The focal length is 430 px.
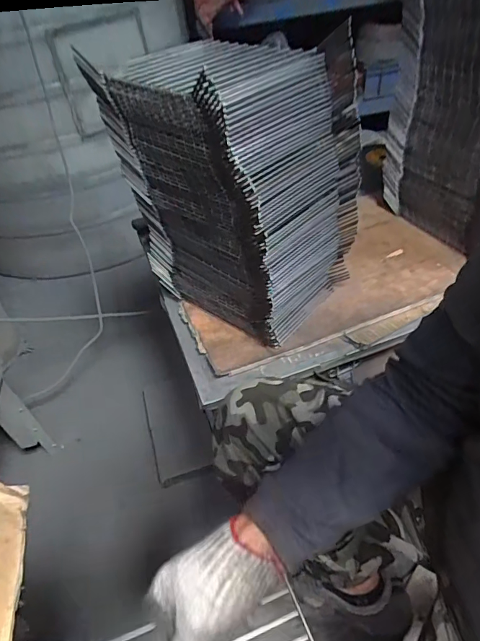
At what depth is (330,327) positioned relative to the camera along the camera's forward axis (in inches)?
29.63

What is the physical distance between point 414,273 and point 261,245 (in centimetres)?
41.6

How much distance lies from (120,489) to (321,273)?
0.73 meters

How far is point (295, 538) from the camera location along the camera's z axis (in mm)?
392

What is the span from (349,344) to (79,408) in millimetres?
813

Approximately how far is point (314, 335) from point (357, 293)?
14.6cm

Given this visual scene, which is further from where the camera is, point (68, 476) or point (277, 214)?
point (68, 476)

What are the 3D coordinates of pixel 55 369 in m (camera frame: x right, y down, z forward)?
(-0.598, 0.160, 1.404)

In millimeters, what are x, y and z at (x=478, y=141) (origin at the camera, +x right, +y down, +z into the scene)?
(422, -316, 763)

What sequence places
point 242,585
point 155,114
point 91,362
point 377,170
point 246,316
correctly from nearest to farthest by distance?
point 242,585 < point 155,114 < point 246,316 < point 377,170 < point 91,362

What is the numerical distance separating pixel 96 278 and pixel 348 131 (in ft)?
4.20

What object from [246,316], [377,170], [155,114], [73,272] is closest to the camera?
[155,114]

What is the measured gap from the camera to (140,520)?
3.324 ft

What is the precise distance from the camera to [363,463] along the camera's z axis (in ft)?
1.33

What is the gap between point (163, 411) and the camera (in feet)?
4.01

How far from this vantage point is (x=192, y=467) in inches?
41.81

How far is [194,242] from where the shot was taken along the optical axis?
0.69m

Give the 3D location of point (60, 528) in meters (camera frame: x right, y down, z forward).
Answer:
(-0.407, 0.472, 0.981)

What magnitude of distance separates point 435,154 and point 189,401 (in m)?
0.86

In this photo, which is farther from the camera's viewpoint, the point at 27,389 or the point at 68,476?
the point at 27,389

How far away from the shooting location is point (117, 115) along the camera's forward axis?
0.60 m

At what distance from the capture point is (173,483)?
41.45 inches
